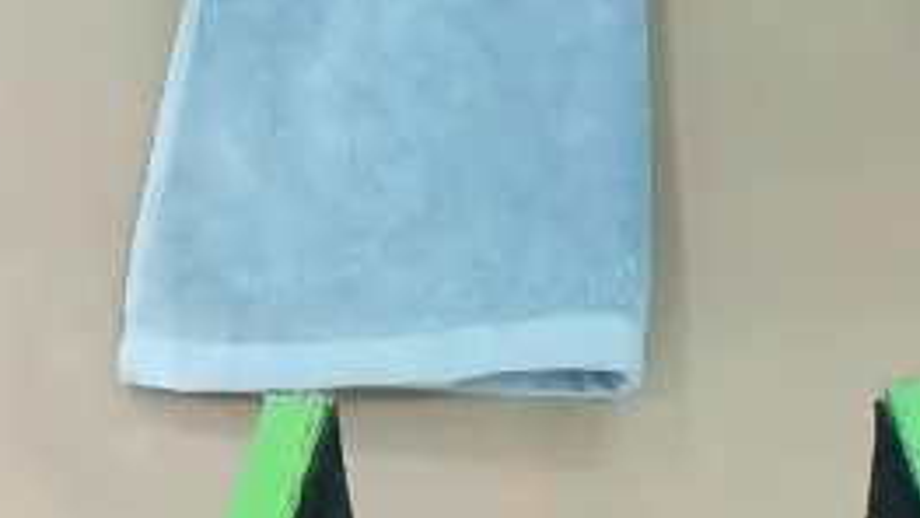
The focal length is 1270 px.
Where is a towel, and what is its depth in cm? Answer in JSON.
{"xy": [397, 176], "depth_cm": 44.0}
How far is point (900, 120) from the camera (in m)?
0.467
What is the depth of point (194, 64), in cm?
46.1
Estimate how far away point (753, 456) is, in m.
0.395
